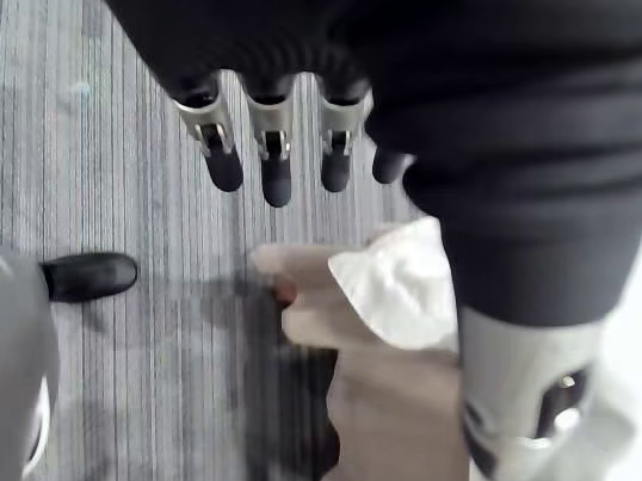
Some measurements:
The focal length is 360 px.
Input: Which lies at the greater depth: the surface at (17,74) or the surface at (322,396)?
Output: the surface at (322,396)
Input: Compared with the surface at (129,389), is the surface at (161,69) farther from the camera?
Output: no
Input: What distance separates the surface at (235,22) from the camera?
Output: 0.068m
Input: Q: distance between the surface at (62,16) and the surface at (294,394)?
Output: 0.701m
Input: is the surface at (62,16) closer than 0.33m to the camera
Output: no
